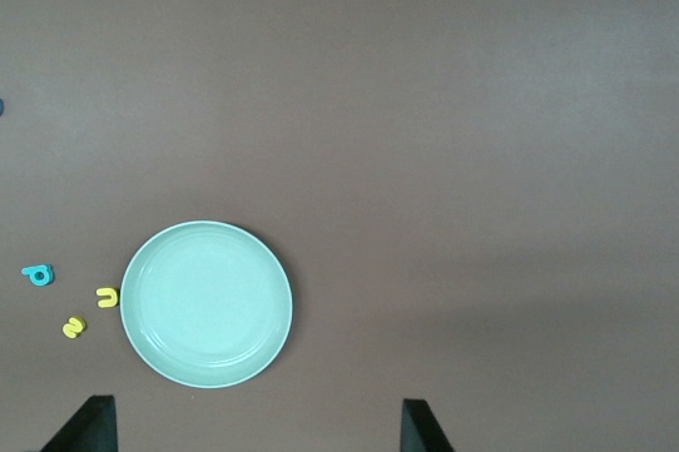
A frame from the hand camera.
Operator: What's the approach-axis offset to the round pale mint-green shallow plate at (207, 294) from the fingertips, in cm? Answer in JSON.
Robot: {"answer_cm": 40.6}
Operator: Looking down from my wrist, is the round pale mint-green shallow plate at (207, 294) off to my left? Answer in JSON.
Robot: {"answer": true}
